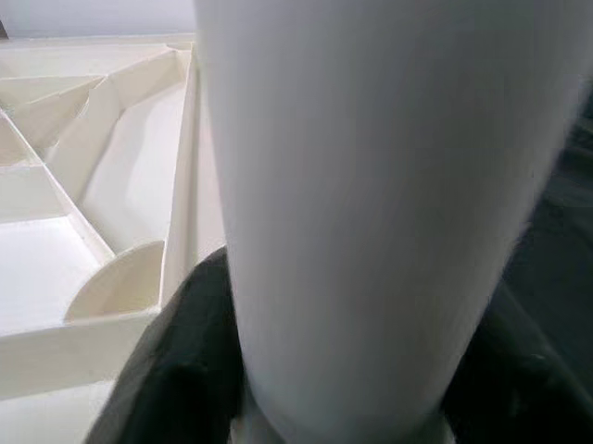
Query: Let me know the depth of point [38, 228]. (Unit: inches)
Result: 7.5 inches.
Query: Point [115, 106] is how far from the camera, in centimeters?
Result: 31.2 centimeters.
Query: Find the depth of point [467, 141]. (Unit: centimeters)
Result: 4.2 centimeters.
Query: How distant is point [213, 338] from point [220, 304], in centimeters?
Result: 0.6 centimeters.
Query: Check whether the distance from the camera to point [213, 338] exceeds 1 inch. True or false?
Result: True.
